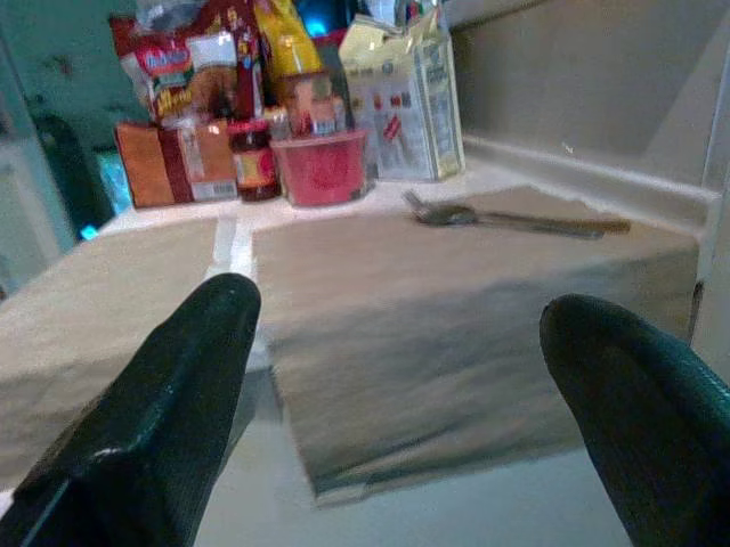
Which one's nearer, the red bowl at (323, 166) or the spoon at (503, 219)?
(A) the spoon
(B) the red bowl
(A)
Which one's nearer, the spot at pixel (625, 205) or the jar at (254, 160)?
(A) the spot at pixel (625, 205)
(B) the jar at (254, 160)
(A)
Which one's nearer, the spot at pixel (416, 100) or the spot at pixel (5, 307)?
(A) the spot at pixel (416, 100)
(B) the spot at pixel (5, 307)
(B)
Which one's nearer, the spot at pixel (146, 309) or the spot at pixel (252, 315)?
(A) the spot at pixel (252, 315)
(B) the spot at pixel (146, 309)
(A)
